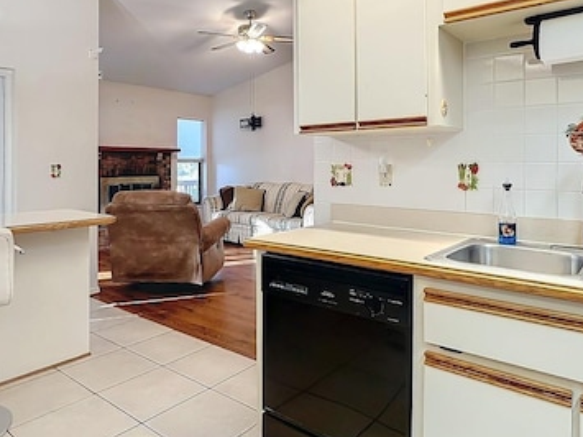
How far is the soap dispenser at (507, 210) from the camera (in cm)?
183.1
